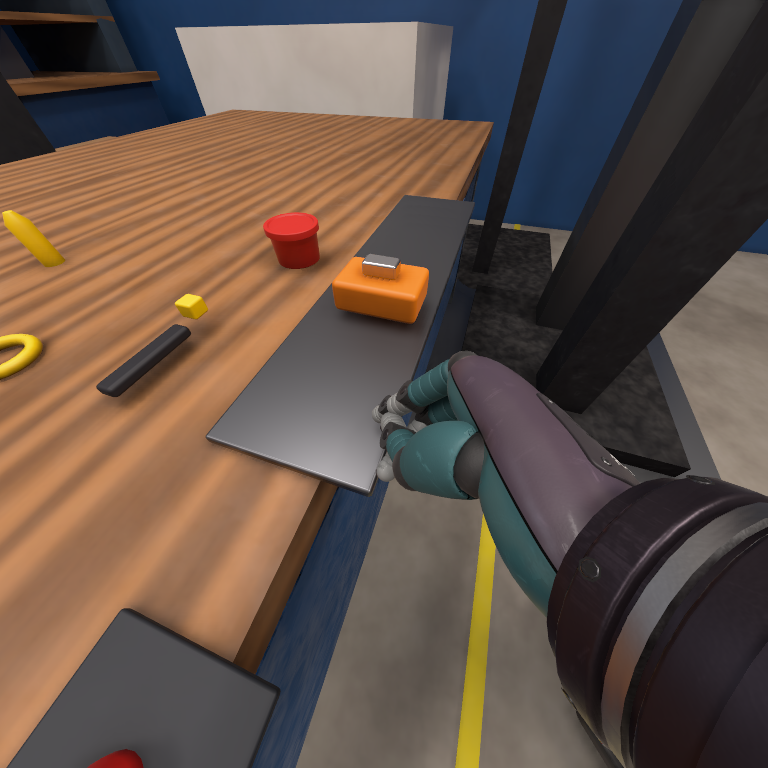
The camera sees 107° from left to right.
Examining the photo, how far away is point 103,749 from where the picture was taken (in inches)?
4.93

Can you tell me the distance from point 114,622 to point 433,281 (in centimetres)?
39.1

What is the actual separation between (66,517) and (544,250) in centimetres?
253.2

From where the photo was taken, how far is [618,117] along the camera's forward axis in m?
1.887

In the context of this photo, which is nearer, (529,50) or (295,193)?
(295,193)

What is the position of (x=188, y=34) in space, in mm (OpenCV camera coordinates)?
(-981, -1753, 1425)

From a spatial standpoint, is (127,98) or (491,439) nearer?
(491,439)

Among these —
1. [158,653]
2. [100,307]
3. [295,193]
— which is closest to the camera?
[158,653]

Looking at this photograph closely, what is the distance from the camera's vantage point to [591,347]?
0.860m

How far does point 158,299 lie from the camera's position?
0.357 metres

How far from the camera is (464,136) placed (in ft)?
3.069

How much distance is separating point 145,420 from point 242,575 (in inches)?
6.38

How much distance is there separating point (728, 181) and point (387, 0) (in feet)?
8.375

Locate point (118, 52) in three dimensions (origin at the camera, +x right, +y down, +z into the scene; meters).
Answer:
(-2.085, -2.603, 2.231)

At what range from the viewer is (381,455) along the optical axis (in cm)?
21.1

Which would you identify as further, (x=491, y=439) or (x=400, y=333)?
(x=400, y=333)

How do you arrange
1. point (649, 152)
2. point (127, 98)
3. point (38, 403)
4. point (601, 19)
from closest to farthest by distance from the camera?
1. point (38, 403)
2. point (649, 152)
3. point (601, 19)
4. point (127, 98)

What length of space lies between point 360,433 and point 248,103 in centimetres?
219.2

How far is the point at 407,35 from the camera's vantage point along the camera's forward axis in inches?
47.15

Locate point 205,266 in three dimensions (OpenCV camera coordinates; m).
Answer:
(-0.257, -0.169, 0.409)

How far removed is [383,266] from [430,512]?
930 millimetres

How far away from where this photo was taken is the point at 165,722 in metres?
0.130

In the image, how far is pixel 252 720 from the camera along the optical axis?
0.427 feet
